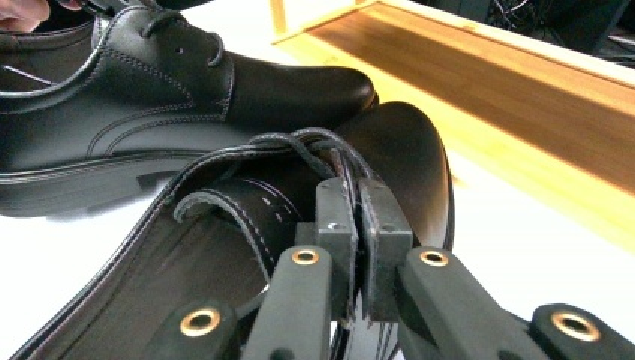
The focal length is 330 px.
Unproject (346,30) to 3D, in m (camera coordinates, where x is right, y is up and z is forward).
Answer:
(0.038, 0.190, 0.415)

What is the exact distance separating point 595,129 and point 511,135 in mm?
67

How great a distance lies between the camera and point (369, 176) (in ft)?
0.364

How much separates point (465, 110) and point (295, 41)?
8.83 inches

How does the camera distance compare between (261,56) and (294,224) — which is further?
(261,56)

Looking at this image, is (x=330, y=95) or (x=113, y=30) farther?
(x=330, y=95)

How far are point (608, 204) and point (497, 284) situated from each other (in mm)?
103

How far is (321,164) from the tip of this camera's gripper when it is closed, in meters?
0.019

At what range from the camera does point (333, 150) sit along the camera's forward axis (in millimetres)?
125

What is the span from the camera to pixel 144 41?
0.166 m

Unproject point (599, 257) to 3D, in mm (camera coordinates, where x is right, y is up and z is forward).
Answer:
(165, -45, 189)

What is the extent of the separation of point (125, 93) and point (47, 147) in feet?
0.175

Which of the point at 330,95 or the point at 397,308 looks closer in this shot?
the point at 397,308

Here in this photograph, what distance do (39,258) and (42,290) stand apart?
2.8cm

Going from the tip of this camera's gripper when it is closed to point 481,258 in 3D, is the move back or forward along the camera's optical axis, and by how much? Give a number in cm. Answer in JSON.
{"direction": "forward", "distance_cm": 8.3}

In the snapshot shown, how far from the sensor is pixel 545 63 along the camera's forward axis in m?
0.329

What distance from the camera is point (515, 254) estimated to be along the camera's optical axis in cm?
19.5

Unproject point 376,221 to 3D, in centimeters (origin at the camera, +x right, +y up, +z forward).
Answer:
(1.4, -1.0, 7.7)

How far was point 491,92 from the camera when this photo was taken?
0.304 m

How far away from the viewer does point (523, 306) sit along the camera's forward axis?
0.573 ft

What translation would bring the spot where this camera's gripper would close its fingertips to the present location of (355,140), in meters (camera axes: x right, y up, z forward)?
(0.012, 0.028, 0.065)

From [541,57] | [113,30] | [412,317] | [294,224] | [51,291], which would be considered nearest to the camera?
[412,317]

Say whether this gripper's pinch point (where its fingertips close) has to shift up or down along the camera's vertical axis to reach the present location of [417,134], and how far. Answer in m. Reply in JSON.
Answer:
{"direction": "up", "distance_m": 0.035}

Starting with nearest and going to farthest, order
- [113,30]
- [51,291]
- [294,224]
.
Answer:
[294,224], [113,30], [51,291]

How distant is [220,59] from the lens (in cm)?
19.1

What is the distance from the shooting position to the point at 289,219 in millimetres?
102

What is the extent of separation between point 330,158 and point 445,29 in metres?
0.357
